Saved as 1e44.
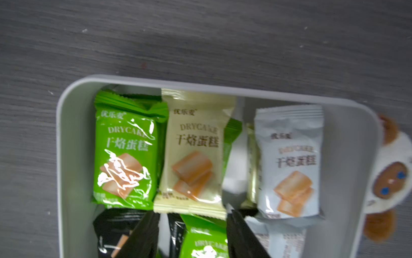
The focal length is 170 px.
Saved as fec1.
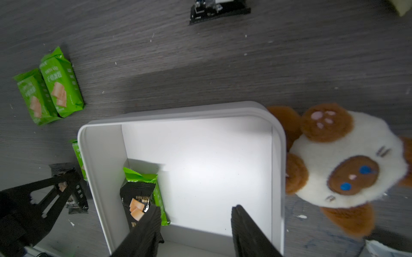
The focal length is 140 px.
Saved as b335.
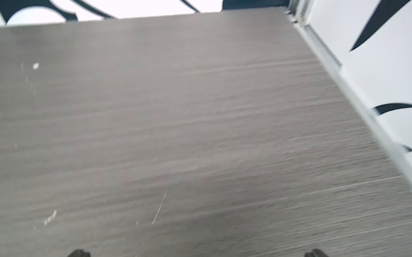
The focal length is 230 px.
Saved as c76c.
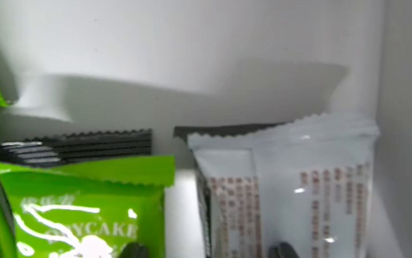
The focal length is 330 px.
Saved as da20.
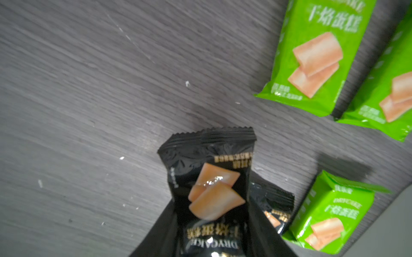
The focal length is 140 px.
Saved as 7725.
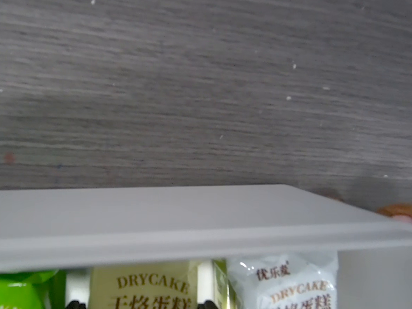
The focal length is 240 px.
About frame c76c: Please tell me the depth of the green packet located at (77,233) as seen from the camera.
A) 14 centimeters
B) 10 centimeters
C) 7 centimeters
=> B)
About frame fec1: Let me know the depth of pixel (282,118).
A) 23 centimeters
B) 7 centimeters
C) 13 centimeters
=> C)
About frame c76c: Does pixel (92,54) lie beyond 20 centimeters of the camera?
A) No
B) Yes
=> A)
